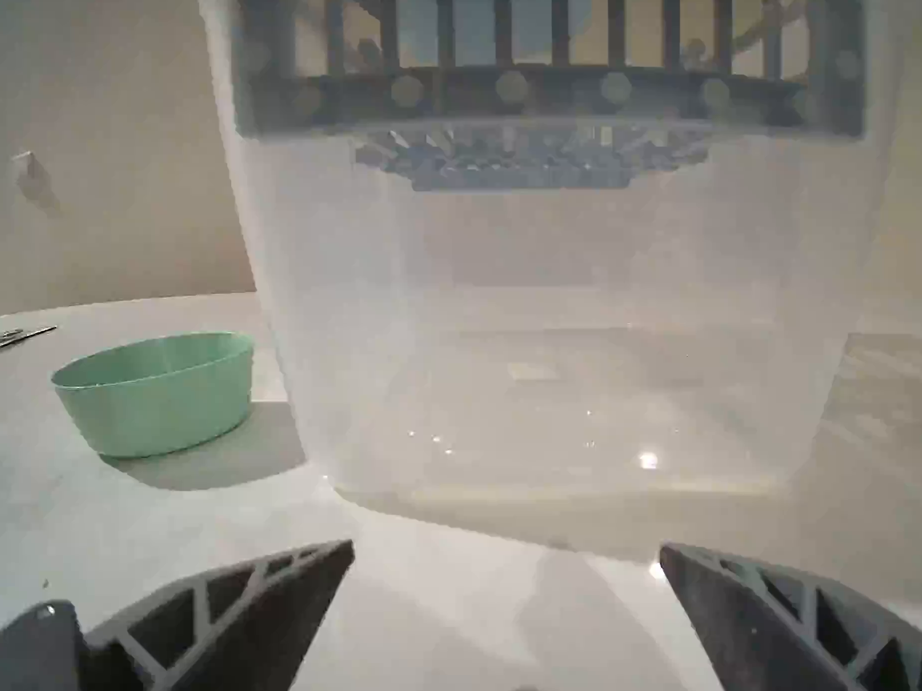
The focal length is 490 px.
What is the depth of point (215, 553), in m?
0.174
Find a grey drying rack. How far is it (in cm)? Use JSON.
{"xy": [543, 97], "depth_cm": 14.4}
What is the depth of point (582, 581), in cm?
16.1
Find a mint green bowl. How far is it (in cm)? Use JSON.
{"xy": [156, 393], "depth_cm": 22.8}
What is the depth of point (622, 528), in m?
0.188
